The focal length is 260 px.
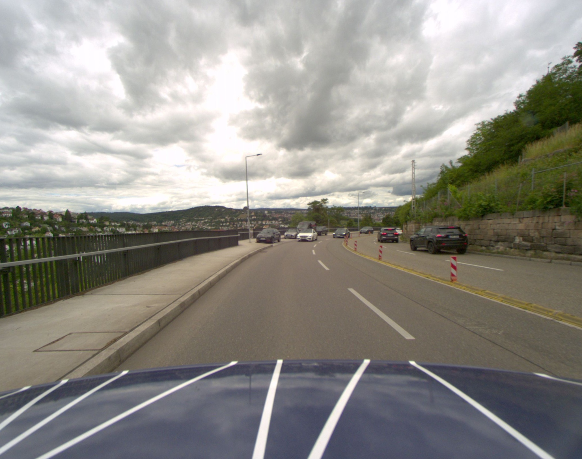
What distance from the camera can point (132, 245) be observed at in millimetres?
7775

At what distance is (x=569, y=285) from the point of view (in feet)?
23.9

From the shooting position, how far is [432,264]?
11.5 meters

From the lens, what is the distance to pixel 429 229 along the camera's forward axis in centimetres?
2204

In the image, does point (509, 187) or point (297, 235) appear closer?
point (509, 187)

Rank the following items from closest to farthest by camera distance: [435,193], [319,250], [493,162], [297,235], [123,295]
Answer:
1. [123,295]
2. [319,250]
3. [493,162]
4. [435,193]
5. [297,235]

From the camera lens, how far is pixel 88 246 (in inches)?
237

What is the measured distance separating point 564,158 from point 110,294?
22.3 meters

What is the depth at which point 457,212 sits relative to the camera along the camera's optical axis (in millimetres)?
16676

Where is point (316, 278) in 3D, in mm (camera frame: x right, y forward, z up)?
(790, 8620, -1636)

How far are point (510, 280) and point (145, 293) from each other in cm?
1034

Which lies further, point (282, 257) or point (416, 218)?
point (416, 218)

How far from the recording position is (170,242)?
412 inches

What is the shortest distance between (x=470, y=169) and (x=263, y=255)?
967 inches

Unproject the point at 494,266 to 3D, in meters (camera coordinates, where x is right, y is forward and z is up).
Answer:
(8.27, 10.89, -1.50)

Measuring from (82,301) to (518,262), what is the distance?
52.3ft

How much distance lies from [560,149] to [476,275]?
14255mm

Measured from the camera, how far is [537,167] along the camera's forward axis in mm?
16181

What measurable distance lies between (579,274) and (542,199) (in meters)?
4.46

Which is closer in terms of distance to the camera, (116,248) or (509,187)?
(116,248)

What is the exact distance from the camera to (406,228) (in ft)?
102

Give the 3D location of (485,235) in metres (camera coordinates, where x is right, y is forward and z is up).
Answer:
(10.62, 14.65, -0.34)

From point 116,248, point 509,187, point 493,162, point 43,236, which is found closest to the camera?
point 116,248
